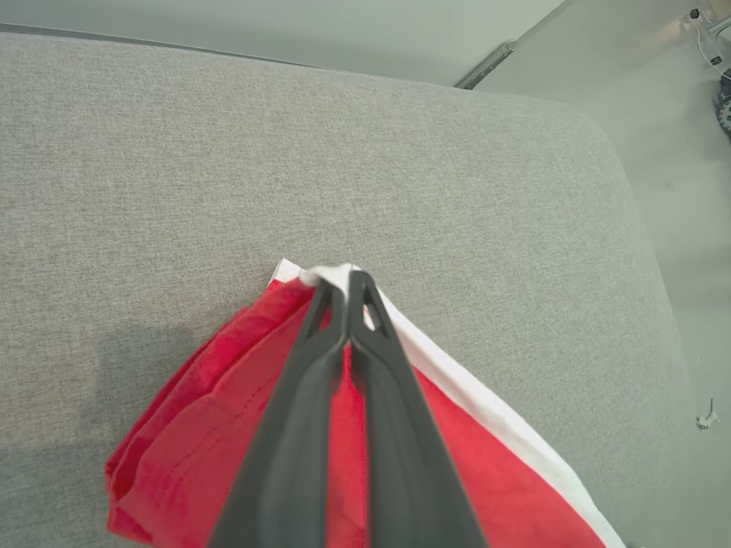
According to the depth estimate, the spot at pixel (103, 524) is 5.5 inches from the camera.
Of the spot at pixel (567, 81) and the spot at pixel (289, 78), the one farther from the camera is the spot at pixel (567, 81).
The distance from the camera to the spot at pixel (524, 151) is 14.9 inches.
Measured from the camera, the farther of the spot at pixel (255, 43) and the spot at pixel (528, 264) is the spot at pixel (255, 43).
